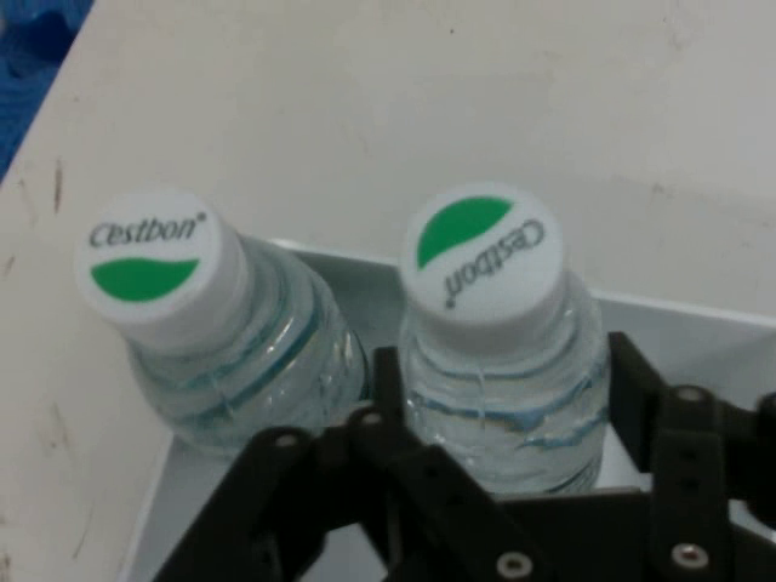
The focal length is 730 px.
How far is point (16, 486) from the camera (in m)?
0.334
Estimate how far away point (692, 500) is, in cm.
10.3
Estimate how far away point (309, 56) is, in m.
0.401
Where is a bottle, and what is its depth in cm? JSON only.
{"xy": [244, 346], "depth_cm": 16.2}
